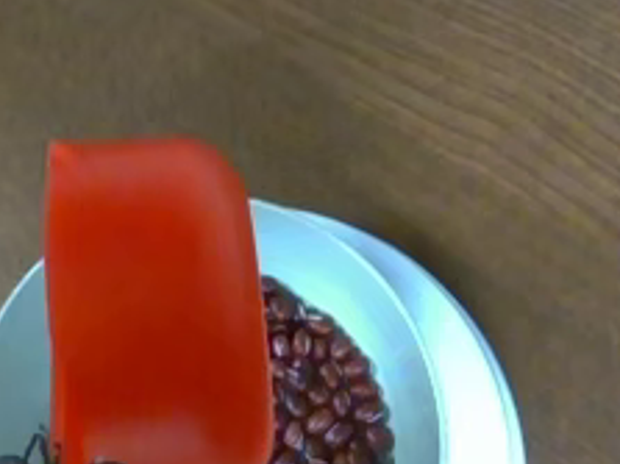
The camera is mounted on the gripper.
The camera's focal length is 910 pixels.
**From the point at 312,193, how far is the point at 485,337? I need it in cm. Tell me briefly.**
About 7.3 centimeters, straight-line.

**Tell me how far into the scene the point at 196,120 sits, measured from the camera. I need it in cm. Tell me briefly.**
The depth is 34.4 centimeters.

**Find the distance between the point at 310,26 and the camera. I need it in cm. Tell me briefly.**
It's 35.1 centimeters away.

**what is distance of the point at 485,337 to the camera
I need it in cm. Tell me briefly.**
I'd estimate 31.0 centimeters.

**In three-dimensional space, how far apart are the point at 20,390 and the point at 387,357? I need it in cm. Tell me briefly.**
That's roughly 10.1 centimeters.

**Find the distance between the point at 196,120 and the point at 310,26. I need it in cm. Tell me briefly.**
Estimated: 5.6 centimeters.

